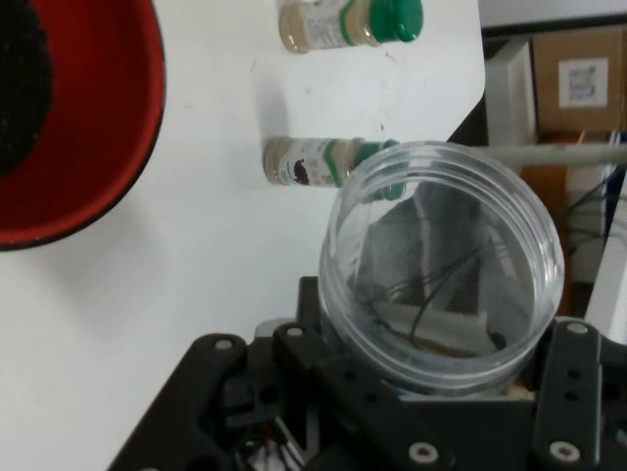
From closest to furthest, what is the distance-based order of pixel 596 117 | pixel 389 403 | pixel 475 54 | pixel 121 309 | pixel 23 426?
pixel 389 403 < pixel 23 426 < pixel 121 309 < pixel 475 54 < pixel 596 117

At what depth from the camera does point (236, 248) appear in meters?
0.428

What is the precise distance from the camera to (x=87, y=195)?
26.4 centimetres

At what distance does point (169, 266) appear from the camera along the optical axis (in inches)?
14.91

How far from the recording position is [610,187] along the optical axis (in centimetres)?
116.2

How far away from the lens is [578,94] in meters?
1.221

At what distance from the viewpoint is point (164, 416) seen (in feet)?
0.364

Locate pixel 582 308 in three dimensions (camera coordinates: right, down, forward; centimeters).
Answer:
(59.2, 16.3, 132.0)

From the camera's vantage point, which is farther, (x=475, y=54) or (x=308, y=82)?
(x=475, y=54)

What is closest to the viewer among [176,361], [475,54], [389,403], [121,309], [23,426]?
[389,403]

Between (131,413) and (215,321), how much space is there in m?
0.082

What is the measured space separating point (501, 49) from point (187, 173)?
1.017 meters

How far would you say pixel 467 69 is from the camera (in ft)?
2.473

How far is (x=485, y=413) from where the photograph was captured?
0.374 feet

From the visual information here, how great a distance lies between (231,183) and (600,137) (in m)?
1.081

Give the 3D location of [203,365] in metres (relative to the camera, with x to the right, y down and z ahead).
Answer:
(-0.024, 0.029, 0.130)

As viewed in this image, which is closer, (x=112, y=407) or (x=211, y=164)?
(x=112, y=407)

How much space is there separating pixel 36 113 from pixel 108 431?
0.187 metres

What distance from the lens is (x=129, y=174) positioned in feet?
0.895

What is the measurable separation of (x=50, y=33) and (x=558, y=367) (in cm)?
26.8

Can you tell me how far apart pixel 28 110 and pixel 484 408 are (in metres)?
0.252

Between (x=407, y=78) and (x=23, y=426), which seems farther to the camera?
(x=407, y=78)

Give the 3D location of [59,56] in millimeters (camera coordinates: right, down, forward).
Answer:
(-123, -86, 289)
